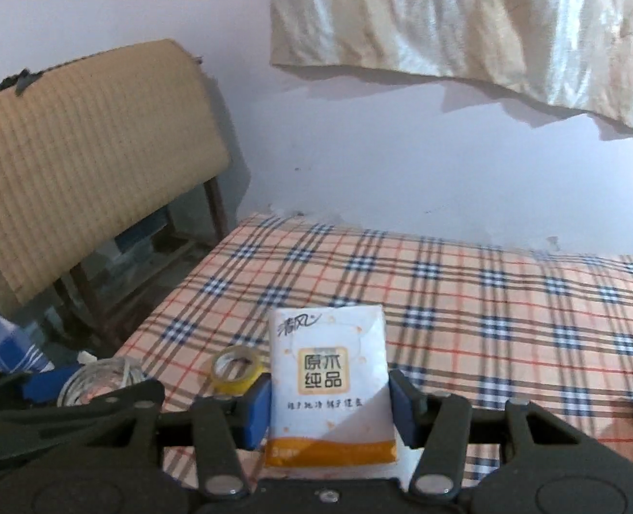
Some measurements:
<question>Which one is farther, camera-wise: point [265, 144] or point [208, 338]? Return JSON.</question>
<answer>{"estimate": "point [265, 144]"}</answer>
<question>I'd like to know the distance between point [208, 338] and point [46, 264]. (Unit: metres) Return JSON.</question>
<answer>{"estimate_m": 0.493}</answer>
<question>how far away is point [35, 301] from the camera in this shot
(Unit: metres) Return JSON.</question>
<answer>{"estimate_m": 1.040}</answer>
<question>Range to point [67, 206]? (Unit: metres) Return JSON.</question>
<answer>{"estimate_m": 0.654}</answer>
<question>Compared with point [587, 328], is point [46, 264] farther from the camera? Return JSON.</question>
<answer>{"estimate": true}</answer>
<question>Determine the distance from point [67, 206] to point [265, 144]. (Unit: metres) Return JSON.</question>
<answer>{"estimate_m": 0.670}</answer>
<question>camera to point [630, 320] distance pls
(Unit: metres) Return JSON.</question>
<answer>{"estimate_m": 0.364}</answer>
